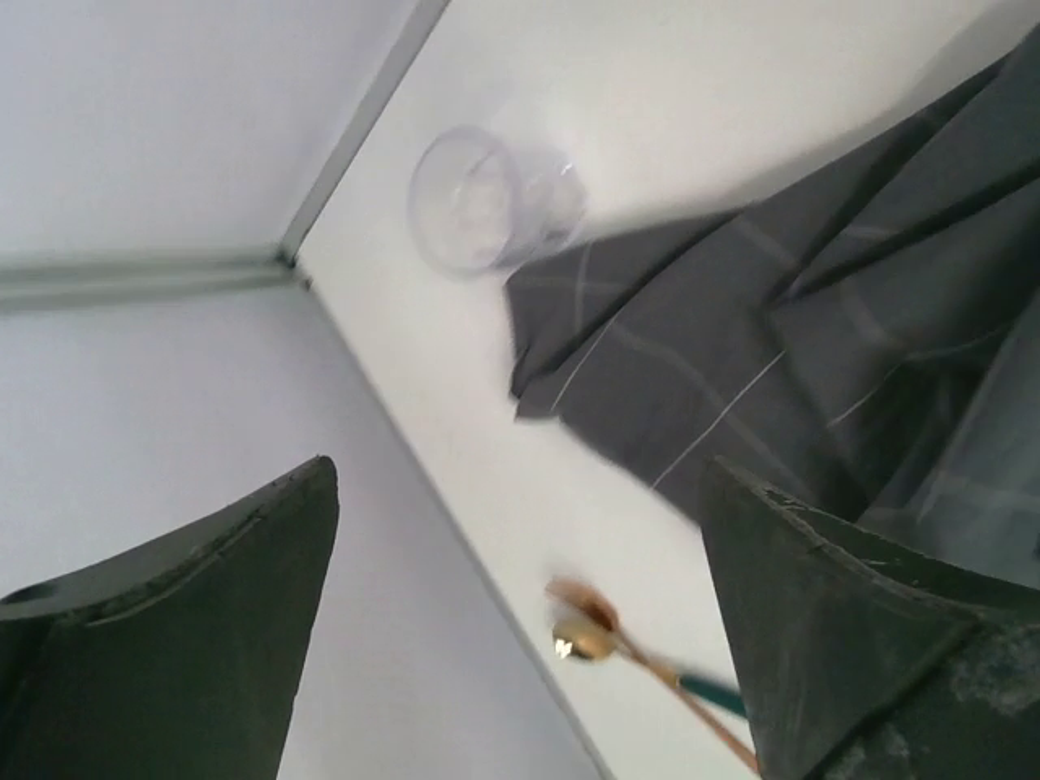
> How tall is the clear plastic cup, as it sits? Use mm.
88
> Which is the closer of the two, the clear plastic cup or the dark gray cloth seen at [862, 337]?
dark gray cloth
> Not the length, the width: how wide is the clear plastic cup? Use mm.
74
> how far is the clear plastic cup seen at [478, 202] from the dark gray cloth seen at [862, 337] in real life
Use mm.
230
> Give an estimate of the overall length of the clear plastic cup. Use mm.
110
